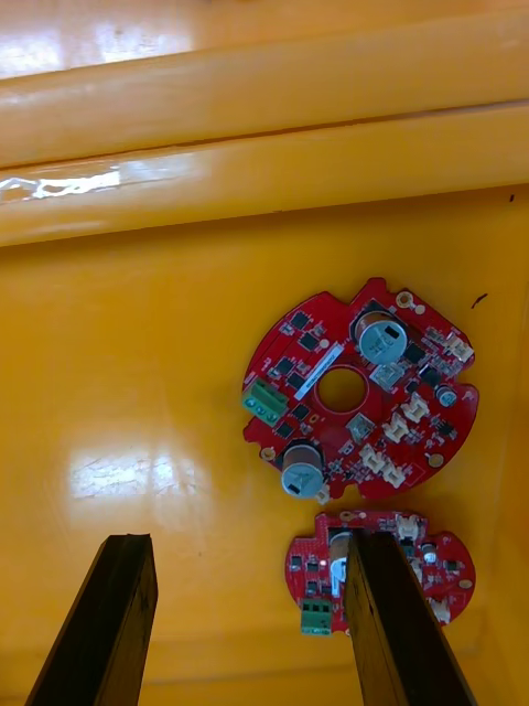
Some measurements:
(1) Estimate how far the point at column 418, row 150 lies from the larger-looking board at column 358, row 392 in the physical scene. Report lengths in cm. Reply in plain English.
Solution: My estimate is 10.7 centimetres.
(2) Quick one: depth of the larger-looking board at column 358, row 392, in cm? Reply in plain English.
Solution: Close to 17.5 centimetres.
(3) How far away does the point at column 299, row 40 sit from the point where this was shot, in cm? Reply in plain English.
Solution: 8.0 centimetres.
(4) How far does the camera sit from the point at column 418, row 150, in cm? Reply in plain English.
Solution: Approximately 8.6 centimetres.
